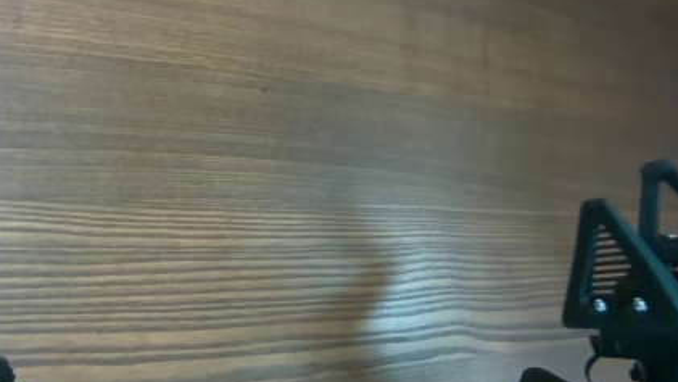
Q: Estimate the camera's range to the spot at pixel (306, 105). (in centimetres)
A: That's 48.8 cm.
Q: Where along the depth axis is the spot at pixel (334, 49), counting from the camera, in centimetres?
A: Roughly 51.7 cm from the viewpoint.
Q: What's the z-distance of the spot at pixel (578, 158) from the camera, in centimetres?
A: It's roughly 66.8 cm from the lens.
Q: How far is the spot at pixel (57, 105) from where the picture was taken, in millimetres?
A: Estimated at 375 mm.
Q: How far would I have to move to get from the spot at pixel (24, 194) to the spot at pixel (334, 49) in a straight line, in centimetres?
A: Best guess: 30.9 cm.
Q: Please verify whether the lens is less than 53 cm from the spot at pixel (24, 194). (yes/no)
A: yes
